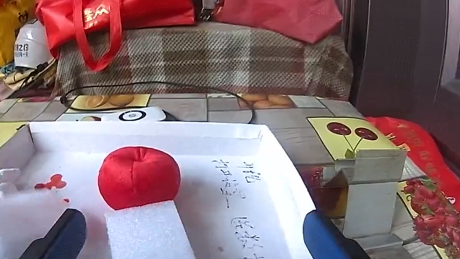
Which way would a fan aimed from the foam block located at (150,246) at the grey metal bracket push the air, right or left as seen by the camera? right
If the foam block located at (150,246)'s image x-coordinate (increasing rightward) were mistakenly reported using the grey metal bracket's, would the value be too large or too small? too large
Sweeping your gaze down the frame from its upper edge, which would you notice first, the red apple or the foam block located at (150,246)? the red apple
Which way, right or left, is the wrong direction to pan the camera to centre the red apple? right
Turning the image 90 degrees counterclockwise, in which half would the fruit-print cloth located at (338,115) land, bottom or top? top
